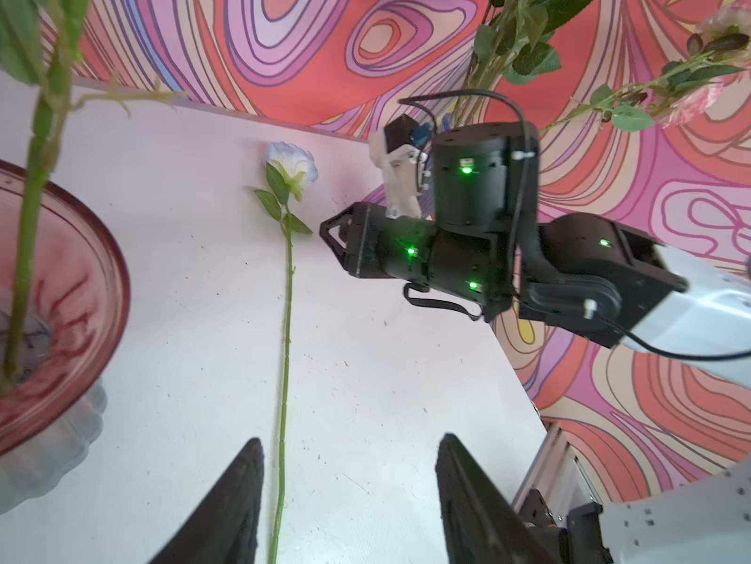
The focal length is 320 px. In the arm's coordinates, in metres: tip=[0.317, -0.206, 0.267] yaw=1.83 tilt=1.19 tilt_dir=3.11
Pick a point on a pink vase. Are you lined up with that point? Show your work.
Pink vase: pixel (110, 273)
Going straight down, the gripper lands at: (166, 502)
Gap right in the picture ≈ -0.079 m
Gap up in the picture ≈ 0.058 m
Picture right, in the arm's axes = (cos(yaw), sin(yaw)) = (cos(1.83), sin(1.83)) = (-0.256, 0.967)
Picture up, in the arm's axes = (-sin(yaw), cos(yaw)) = (-0.967, -0.256)
Move = gap right * picture right + gap up * picture up = -0.079 * (-0.256, 0.967) + 0.058 * (-0.967, -0.256) = (-0.036, -0.091) m
Goal = tip + move = (0.317, -0.206) + (-0.036, -0.091) = (0.281, -0.297) m
Distance to move = sqrt((-0.036)^2 + (-0.091)^2) = 0.098 m
Lined up (within 0.02 m)? 0.098 >= 0.02, so no
